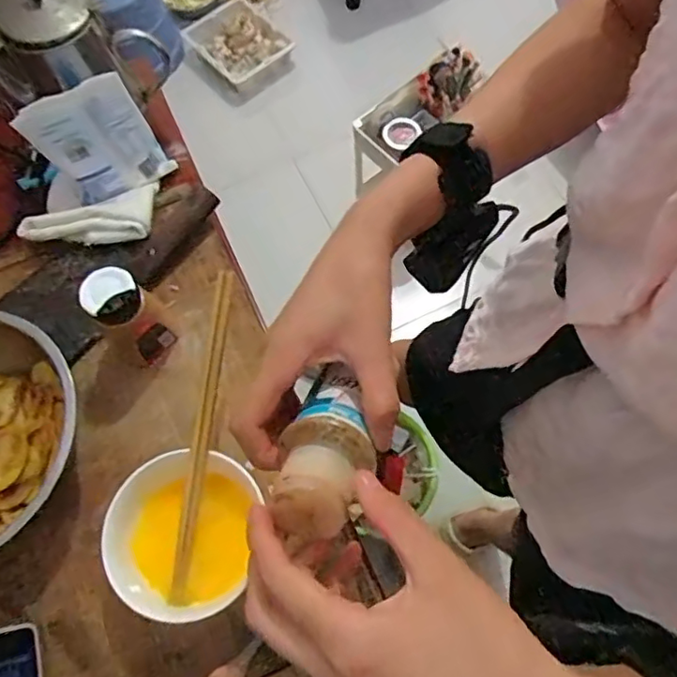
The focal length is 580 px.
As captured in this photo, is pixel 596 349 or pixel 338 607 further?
pixel 596 349

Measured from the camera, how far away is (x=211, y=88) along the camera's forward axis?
5.715 feet

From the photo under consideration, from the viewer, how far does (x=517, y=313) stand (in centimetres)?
46.8

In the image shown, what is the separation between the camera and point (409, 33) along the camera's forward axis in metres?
1.95

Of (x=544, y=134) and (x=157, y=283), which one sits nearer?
(x=544, y=134)

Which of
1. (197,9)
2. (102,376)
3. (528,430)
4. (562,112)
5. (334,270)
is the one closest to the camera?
(334,270)

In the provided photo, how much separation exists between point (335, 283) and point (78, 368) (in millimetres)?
367

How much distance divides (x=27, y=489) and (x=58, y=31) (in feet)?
1.44

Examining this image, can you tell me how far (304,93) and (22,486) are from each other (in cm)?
162.0

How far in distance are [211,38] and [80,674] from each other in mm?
1810

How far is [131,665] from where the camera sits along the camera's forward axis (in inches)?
18.47

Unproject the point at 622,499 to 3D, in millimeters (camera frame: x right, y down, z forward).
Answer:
(177, 100, 362)

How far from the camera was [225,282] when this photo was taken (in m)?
0.48

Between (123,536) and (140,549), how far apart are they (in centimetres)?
4.4

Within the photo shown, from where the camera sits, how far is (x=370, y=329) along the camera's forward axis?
0.976ft

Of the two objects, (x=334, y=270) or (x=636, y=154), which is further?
(x=334, y=270)

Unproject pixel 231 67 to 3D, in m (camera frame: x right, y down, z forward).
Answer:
(-0.329, -0.833, 1.781)

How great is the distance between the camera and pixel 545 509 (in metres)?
0.42

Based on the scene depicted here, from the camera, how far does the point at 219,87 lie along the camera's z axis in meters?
1.75

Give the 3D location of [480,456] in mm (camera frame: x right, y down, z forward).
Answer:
(180, 150, 737)

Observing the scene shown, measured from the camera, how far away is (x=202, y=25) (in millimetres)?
1821

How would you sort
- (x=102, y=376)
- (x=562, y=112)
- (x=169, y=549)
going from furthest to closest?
(x=102, y=376), (x=169, y=549), (x=562, y=112)

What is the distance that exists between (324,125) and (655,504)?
69.09 inches
